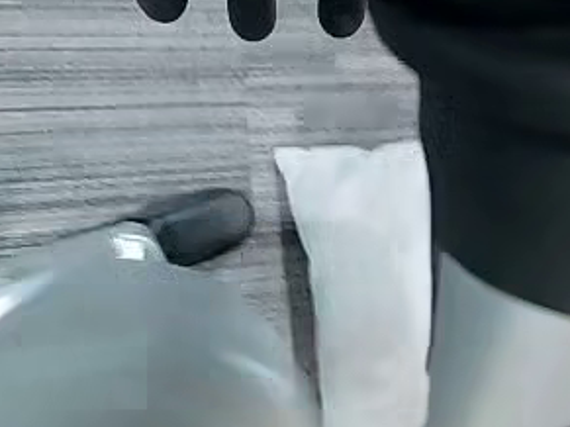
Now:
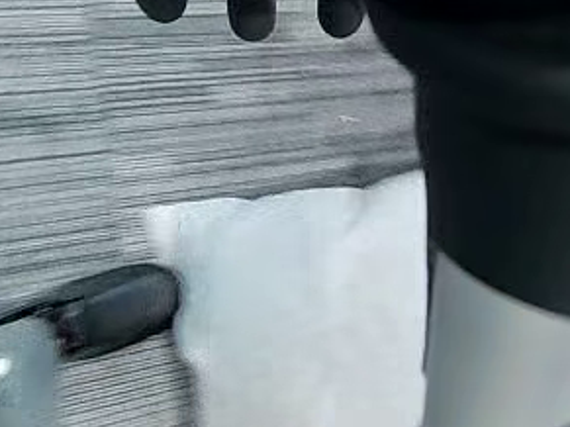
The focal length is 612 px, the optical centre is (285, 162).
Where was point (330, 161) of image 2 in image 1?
hidden
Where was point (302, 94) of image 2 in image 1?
hidden
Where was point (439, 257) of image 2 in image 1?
on the gripper
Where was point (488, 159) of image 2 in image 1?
on the gripper
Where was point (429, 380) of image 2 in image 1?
on the gripper
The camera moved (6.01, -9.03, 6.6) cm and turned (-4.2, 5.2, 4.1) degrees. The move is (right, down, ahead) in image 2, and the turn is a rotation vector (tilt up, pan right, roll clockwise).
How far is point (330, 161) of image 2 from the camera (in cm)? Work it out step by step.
In image 1: hidden, so can't triangulate
Estimated depth ≈ 62.5 cm
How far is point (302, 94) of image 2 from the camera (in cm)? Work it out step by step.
In image 1: hidden, so can't triangulate
Estimated depth ≈ 62.7 cm
